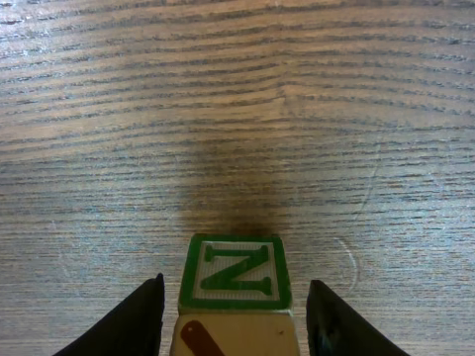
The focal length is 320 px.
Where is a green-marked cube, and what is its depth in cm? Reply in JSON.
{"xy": [235, 282], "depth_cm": 8.3}
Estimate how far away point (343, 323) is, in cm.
6.6
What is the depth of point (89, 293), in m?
0.121
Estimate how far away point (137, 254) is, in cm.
11.1
